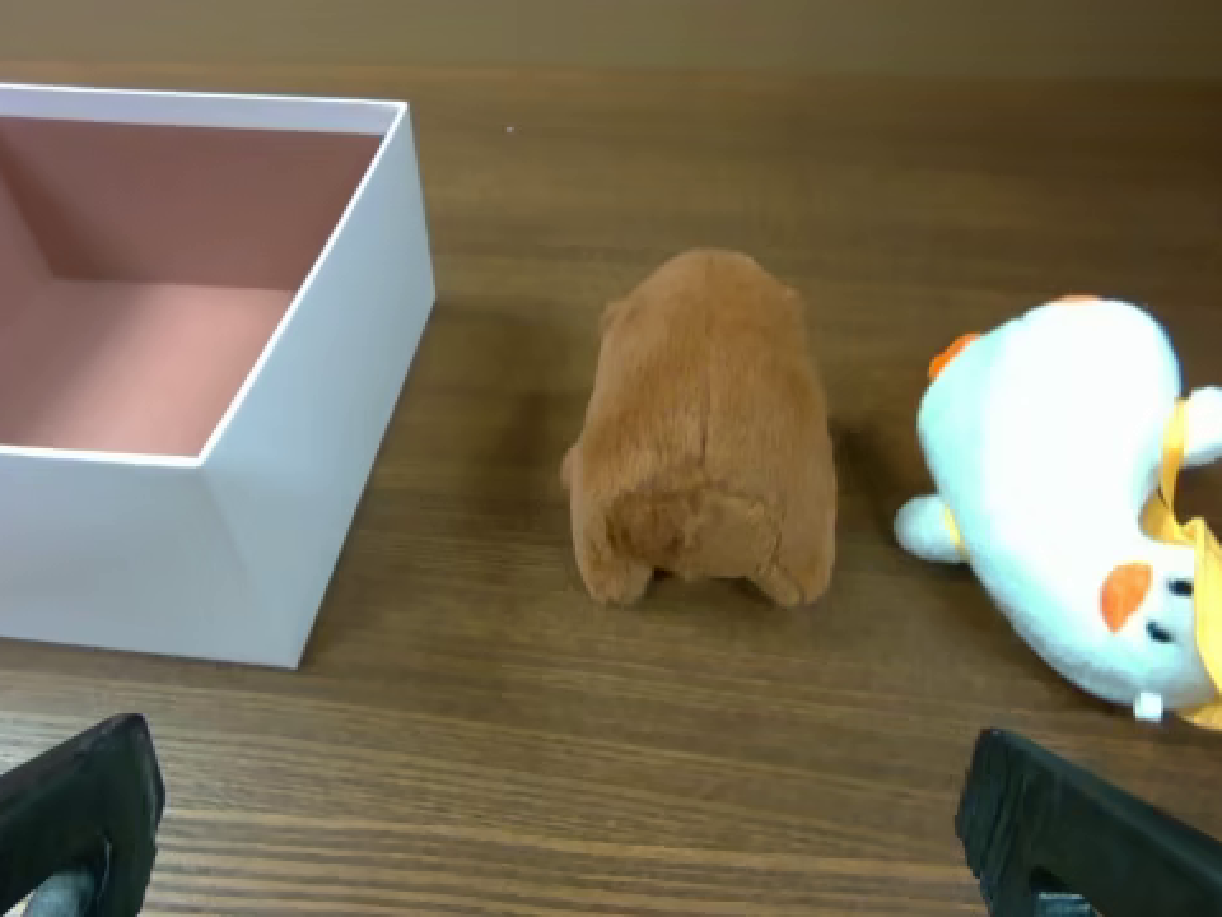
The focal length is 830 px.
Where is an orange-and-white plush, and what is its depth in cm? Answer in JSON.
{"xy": [1060, 429], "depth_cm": 23.8}
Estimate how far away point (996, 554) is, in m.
0.24
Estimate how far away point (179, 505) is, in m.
0.19
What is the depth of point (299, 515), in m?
0.24
